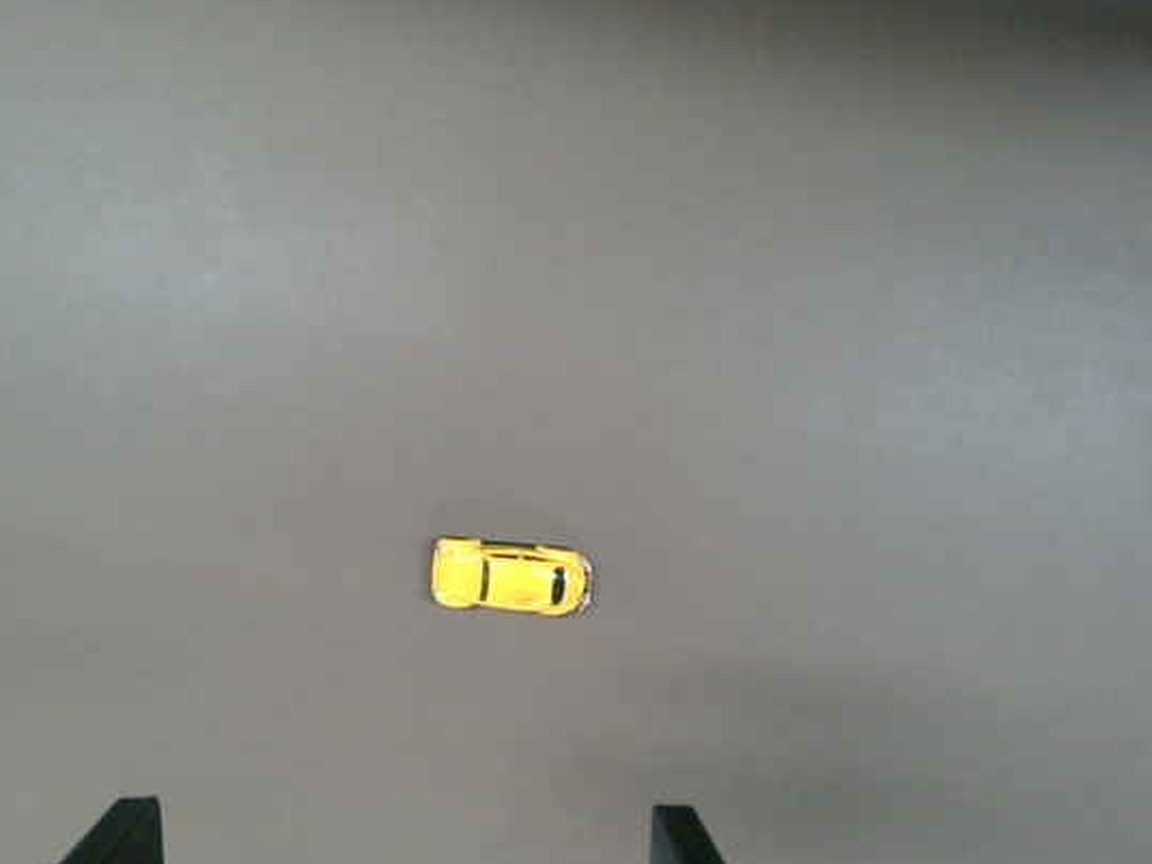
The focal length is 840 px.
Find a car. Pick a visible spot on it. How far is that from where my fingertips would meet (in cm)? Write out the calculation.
Where the fingertips would meet: at (413, 821), depth ≈ 16.4 cm
Car: at (511, 576), depth ≈ 56.1 cm
Ahead = object depth - fingertip depth = 56.1 - 16.4 = 39.7 cm
Right of the fingertips ≈ 4.0 cm
Down from the fingertips ≈ -2.1 cm
Total distance = sqrt(ahead^2 + right^2 + down^2) = sqrt(39.7^2 + 4.0^2 + (-2.1)^2) = 40.0 cm
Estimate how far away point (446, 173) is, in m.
0.56
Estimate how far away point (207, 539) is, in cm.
60.3
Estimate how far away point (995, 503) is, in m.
0.57
